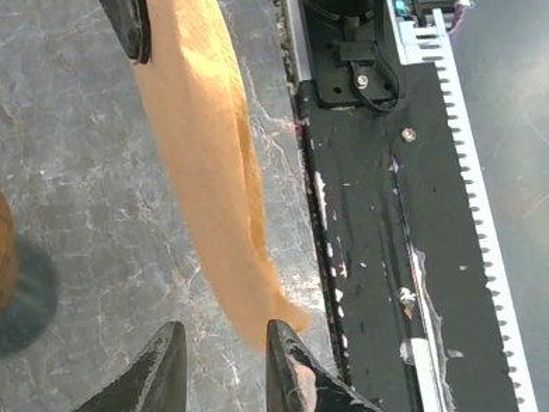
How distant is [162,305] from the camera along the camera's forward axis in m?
0.419

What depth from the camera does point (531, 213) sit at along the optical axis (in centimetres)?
47.4

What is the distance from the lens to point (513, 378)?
427mm

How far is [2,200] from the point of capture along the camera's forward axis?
29.1cm

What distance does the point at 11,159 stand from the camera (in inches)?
17.47

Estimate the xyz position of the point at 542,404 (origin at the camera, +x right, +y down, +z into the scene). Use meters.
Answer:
(0.186, 0.138, 0.423)

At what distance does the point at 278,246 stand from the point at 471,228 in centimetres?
14.4

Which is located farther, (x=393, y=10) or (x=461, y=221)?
(x=393, y=10)

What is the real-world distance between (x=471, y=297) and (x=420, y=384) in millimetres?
74

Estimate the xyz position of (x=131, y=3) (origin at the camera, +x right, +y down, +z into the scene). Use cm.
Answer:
(-3.4, -4.7, 14.5)

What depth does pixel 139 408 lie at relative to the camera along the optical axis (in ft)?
0.287

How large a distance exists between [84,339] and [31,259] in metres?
0.070

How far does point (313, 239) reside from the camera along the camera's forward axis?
45.2cm

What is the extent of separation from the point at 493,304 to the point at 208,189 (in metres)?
0.352

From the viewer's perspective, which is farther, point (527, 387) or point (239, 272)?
point (527, 387)

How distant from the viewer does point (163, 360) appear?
0.362 feet

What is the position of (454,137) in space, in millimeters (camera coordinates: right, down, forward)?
(139, -52, 490)

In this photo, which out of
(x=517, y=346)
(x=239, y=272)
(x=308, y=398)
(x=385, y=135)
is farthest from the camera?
(x=385, y=135)

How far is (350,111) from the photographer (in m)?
0.487

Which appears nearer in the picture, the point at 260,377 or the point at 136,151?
the point at 260,377

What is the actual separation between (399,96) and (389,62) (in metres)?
0.030

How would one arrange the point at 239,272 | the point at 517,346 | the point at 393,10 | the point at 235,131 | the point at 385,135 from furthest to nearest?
1. the point at 393,10
2. the point at 385,135
3. the point at 517,346
4. the point at 239,272
5. the point at 235,131

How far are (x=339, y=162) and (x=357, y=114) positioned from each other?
0.043 meters
